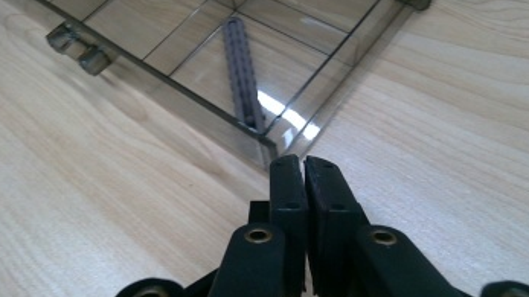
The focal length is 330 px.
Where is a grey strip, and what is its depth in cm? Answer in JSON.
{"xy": [243, 69], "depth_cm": 15.7}
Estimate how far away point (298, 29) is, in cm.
17.1
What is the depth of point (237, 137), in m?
0.129
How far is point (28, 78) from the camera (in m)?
0.172
